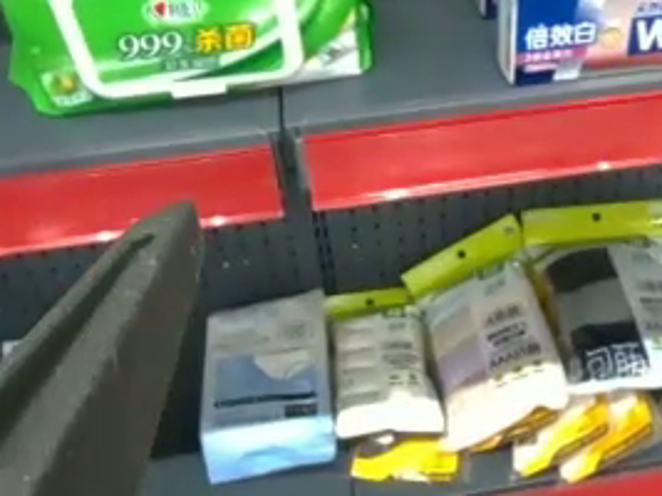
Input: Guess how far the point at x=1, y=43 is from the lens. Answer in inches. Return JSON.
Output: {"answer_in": 21.3}
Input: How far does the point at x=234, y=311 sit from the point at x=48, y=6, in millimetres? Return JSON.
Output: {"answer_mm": 451}
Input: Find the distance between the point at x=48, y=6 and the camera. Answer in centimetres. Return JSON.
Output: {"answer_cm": 41.2}
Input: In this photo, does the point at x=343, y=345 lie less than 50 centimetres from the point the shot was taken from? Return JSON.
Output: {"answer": false}
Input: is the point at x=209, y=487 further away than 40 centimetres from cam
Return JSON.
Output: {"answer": true}
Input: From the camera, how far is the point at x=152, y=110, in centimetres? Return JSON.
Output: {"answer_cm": 46.3}
